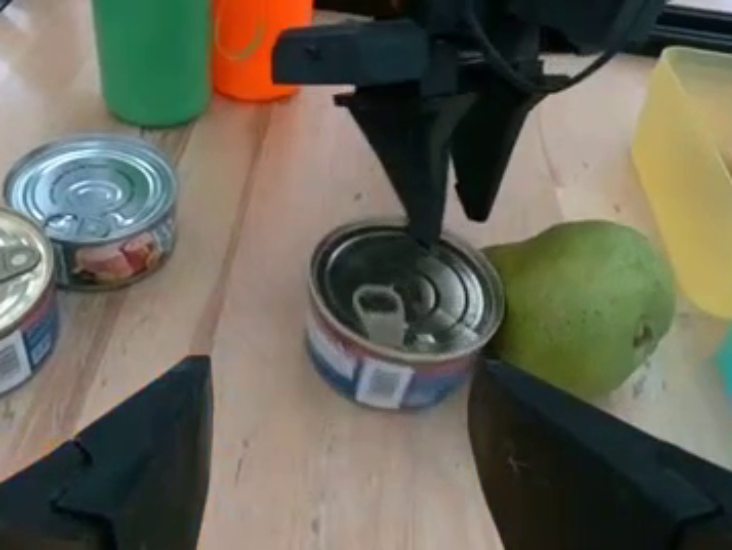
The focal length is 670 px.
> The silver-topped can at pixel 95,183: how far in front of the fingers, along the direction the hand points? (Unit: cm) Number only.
23.1
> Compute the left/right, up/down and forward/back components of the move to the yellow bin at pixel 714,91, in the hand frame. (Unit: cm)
right: 27.4, up: 1.4, forward: 34.7
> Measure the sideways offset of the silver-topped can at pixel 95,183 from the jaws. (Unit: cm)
left: 10.1
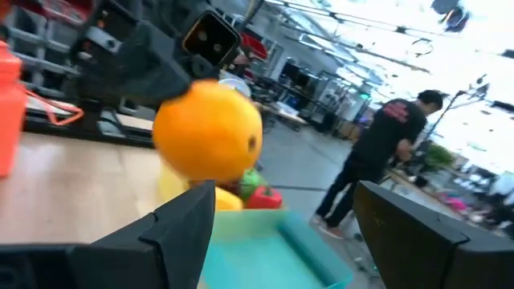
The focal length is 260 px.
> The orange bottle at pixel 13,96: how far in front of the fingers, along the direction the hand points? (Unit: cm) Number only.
25.2
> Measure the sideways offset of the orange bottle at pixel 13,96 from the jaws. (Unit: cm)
left: 34.2
